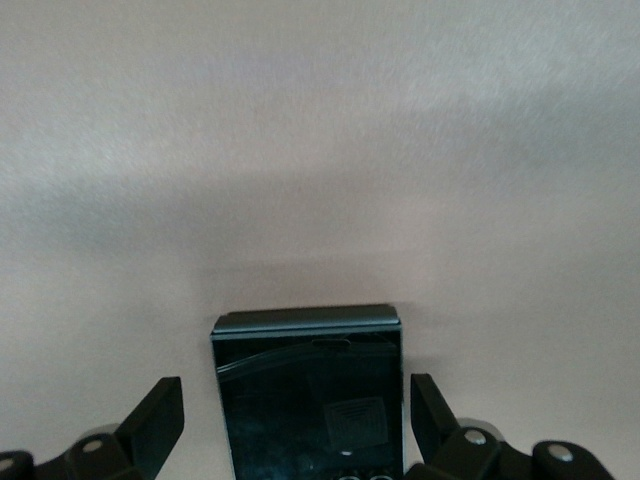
Shift needed to aim at the phone seen at (311, 400), excluding any forward motion?
Answer: Move 0.006m right and 0.001m down to align with the phone seen at (311, 400).
